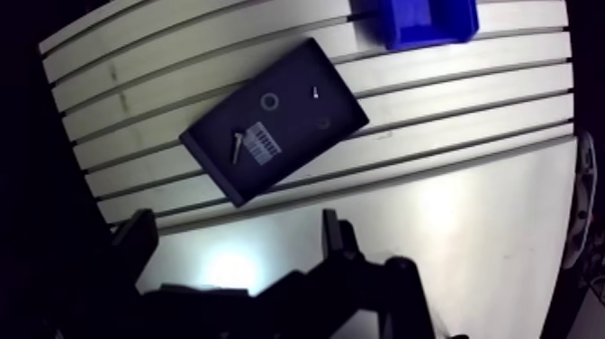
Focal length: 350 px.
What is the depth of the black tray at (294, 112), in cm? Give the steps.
Physical span ≈ 20.6 cm
Edges: (208, 172), (340, 79)
Apparent span = √((340 − 208)² + (172 − 79)²) = 161 px
Distance = focal length × physical span ÷ apparent span = 350 × 20.6 ÷ 161 = 44.8 cm
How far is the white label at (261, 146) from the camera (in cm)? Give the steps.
Physical span ≈ 5.0 cm
Edges: (248, 128), (271, 158)
Apparent span = √((271 − 248)² + (158 − 128)²) = 38 px
Distance = focal length × physical span ÷ apparent span = 350 × 5.0 ÷ 38 = 46.1 cm
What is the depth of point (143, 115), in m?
0.445
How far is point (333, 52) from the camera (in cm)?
40.8
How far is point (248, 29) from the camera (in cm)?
39.7
